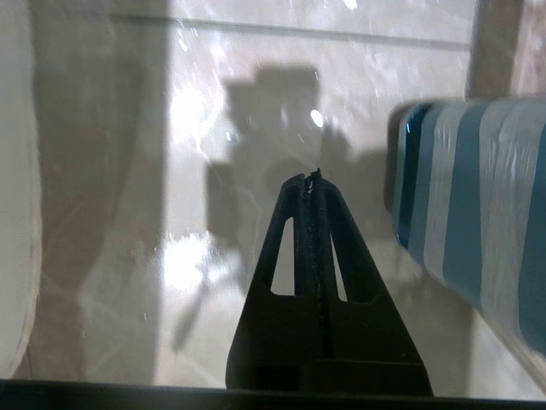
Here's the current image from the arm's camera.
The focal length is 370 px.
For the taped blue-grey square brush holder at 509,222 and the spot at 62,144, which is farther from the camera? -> the spot at 62,144
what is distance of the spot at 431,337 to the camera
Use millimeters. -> roughly 284 mm
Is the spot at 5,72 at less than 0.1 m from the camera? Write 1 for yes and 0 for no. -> 0
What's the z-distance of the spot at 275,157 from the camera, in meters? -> roughly 0.268 m
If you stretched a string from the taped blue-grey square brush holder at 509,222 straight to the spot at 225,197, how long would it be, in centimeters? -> roughly 16.9 cm
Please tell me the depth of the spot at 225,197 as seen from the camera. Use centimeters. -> roughly 25.8 cm
